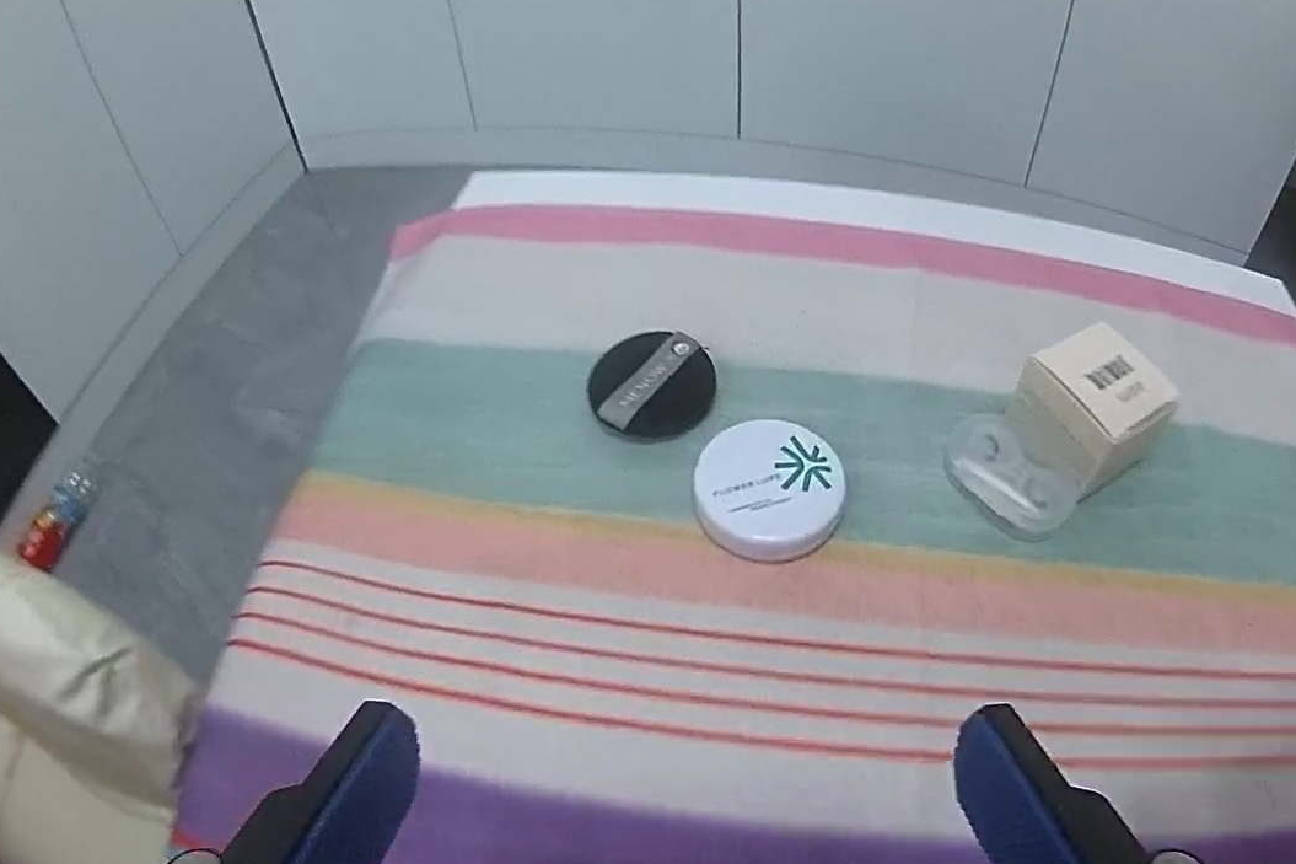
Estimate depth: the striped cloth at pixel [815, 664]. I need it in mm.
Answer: About 255 millimetres from the camera.
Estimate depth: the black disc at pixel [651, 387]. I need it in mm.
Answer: About 306 millimetres from the camera.
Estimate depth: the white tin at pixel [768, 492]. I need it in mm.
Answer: About 275 millimetres from the camera.
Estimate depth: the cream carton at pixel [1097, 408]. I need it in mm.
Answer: About 258 millimetres from the camera.
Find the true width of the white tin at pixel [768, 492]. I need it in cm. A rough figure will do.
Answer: Looks like 6 centimetres.
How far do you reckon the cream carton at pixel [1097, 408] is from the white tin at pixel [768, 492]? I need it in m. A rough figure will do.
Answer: They're about 0.13 metres apart.
